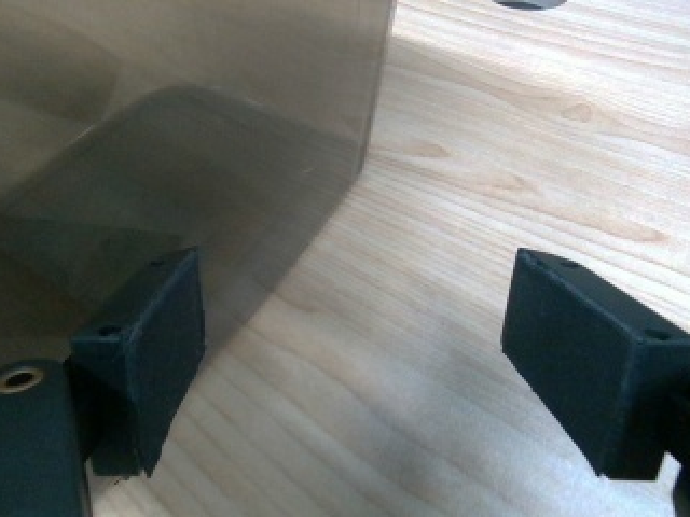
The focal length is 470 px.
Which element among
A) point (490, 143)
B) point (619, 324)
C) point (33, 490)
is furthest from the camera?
point (490, 143)

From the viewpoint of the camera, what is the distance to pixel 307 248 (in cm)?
17.1

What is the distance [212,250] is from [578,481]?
132 millimetres

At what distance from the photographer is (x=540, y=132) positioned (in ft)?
0.695

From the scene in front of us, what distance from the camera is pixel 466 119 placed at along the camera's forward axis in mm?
218

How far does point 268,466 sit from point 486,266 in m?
0.098

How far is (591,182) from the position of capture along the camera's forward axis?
0.635 ft

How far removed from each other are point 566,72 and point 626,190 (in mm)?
84

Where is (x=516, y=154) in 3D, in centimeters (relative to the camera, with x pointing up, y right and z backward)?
(4.4, 7.2, -20.3)

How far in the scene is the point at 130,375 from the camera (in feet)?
0.218

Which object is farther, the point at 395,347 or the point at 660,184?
the point at 660,184

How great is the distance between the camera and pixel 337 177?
19.3cm

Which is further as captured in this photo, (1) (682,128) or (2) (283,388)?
(1) (682,128)

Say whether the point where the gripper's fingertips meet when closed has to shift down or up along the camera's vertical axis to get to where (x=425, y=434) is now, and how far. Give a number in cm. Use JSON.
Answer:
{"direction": "down", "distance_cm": 4.2}

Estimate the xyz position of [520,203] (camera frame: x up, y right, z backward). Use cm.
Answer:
(2.1, 6.7, -18.6)

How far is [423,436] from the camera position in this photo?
13.1 centimetres

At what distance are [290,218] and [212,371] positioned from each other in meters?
0.066

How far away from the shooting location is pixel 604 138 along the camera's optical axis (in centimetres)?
21.0

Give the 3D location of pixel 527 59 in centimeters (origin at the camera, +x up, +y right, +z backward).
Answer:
(10.3, 9.4, -24.9)

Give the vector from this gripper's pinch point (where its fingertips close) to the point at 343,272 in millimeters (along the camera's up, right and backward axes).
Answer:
(2, 0, -52)

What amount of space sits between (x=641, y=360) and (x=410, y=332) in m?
0.083

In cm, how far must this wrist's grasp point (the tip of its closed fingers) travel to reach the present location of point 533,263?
4.1

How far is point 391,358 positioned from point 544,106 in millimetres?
150

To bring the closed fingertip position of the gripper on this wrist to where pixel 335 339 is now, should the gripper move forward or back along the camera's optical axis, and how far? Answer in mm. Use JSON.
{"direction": "forward", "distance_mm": 36}

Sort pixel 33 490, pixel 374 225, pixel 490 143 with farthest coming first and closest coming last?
1. pixel 490 143
2. pixel 374 225
3. pixel 33 490

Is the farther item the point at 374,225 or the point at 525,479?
the point at 374,225

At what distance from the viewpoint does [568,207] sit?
18.5 centimetres
